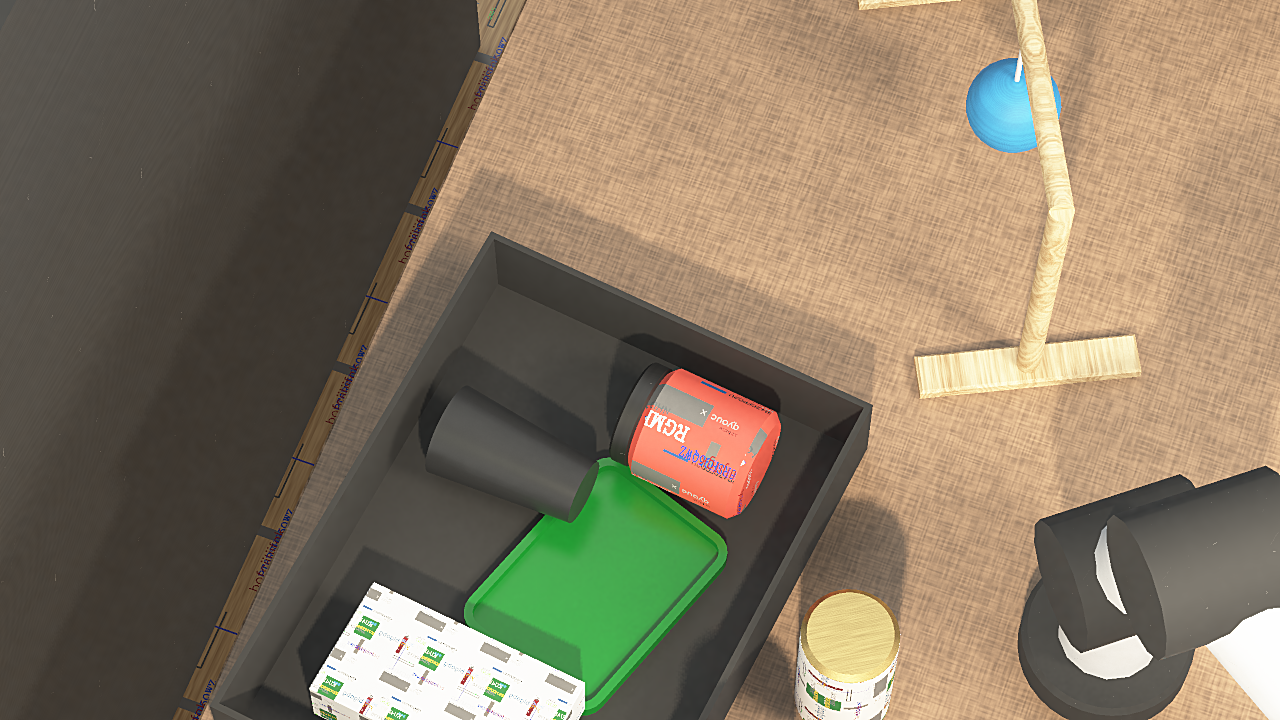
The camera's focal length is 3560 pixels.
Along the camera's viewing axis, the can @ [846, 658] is 2.3 meters out.
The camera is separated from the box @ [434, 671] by 2.4 meters.
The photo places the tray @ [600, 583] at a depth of 2.5 meters.
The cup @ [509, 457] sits 2.5 meters from the camera.
